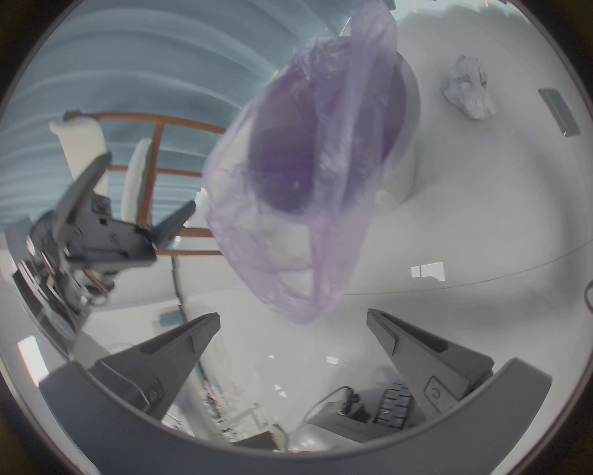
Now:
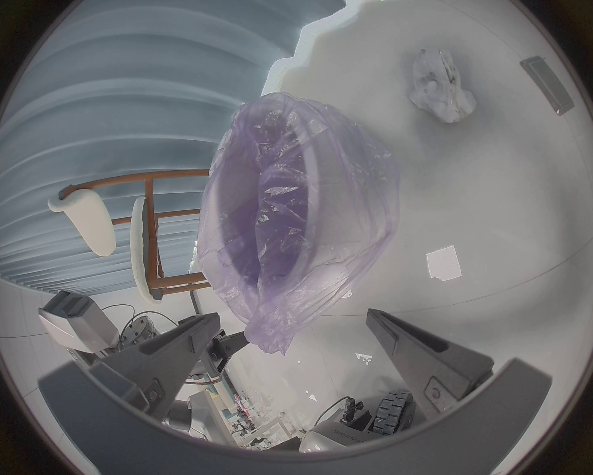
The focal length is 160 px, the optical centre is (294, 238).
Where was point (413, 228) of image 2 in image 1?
[436, 204]
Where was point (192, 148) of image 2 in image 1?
[209, 106]
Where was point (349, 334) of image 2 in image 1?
[352, 316]
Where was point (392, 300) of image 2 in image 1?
[407, 277]
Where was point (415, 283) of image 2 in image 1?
[433, 259]
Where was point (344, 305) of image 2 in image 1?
[352, 282]
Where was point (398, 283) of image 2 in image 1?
[416, 258]
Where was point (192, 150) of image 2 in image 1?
[209, 108]
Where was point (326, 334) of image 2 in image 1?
[324, 316]
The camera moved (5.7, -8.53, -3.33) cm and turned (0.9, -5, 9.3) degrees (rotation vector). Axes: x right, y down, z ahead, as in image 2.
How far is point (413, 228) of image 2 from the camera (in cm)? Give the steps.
In image 1: (436, 204)
Lens distortion: too large to triangulate
Estimated depth ≈ 24.7 cm
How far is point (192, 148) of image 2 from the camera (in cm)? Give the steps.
In image 1: (209, 106)
Lens distortion: too large to triangulate
Estimated depth ≈ 57.4 cm
